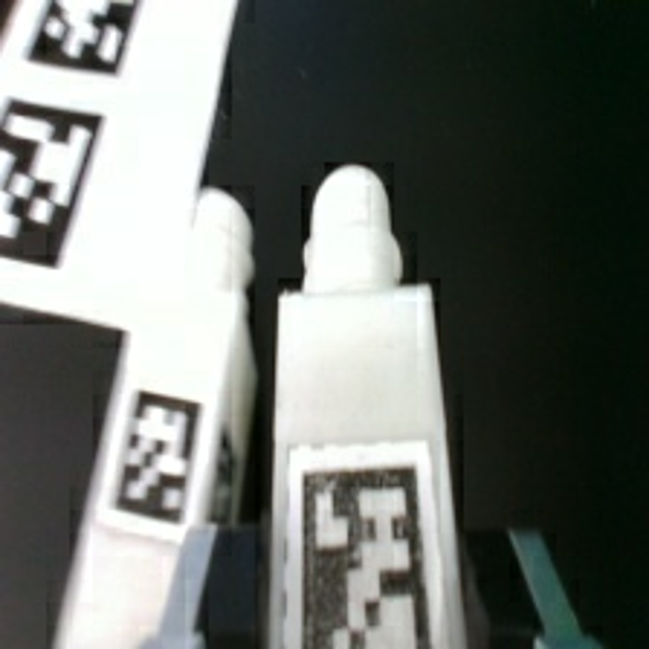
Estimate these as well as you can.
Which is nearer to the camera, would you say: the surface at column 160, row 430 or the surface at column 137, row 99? Of the surface at column 160, row 430 and the surface at column 137, row 99, the shallower in depth is the surface at column 160, row 430.
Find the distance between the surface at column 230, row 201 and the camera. From the lens, the surface at column 230, row 201 is about 15.4 centimetres away.
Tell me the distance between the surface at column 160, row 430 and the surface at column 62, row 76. The surface at column 160, row 430 and the surface at column 62, row 76 sit about 13.7 centimetres from each other.
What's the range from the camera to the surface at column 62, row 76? Measured from the camera, the surface at column 62, row 76 is 20.5 centimetres away.
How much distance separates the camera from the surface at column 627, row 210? Along the camera's viewing axis, the surface at column 627, row 210 is 17.9 centimetres out.
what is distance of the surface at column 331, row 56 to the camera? The picture puts the surface at column 331, row 56 at a depth of 20.7 centimetres.
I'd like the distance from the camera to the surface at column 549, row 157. In camera coordinates, the surface at column 549, row 157 has a depth of 18.7 centimetres.
